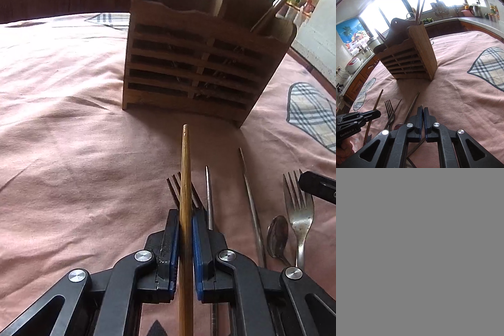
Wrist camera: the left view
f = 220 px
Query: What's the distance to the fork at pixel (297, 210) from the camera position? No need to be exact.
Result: Looks like 17 centimetres.
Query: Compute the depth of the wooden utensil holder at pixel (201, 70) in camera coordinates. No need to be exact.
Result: About 19 centimetres.
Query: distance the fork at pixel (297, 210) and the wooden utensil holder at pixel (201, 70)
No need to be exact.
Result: 16 centimetres or so.
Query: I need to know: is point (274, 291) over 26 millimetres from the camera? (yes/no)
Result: Yes.
